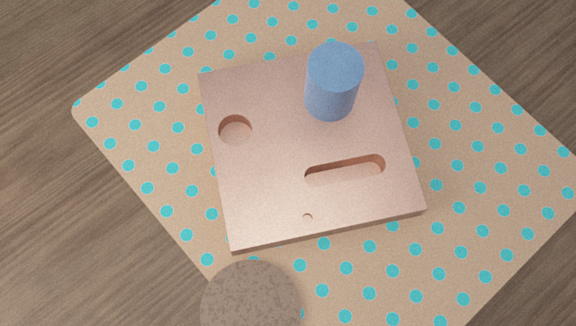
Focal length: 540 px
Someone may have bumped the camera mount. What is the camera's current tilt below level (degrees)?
About 71 degrees.
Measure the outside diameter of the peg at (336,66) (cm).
About 5.2 centimeters.
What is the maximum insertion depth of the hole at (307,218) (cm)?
About 0.7 centimeters.
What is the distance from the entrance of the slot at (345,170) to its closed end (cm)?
About 2.5 centimeters.
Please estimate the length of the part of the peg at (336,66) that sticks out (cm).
About 6.8 centimeters.
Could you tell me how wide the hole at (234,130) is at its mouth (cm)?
About 3.4 centimeters.
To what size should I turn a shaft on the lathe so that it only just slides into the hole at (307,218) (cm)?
About 1.0 centimeters.
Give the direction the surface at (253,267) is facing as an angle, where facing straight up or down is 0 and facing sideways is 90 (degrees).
About 0 degrees.
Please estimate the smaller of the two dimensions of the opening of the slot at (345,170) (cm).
About 2.2 centimeters.
